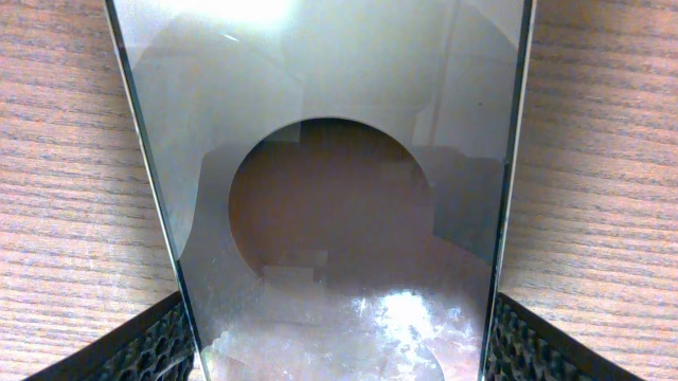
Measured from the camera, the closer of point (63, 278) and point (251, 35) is point (251, 35).
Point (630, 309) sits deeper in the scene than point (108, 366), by 3.4 cm.
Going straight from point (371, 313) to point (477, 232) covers 3.4 cm.
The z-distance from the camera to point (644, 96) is 7.6 cm.
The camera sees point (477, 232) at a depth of 8.3 cm.
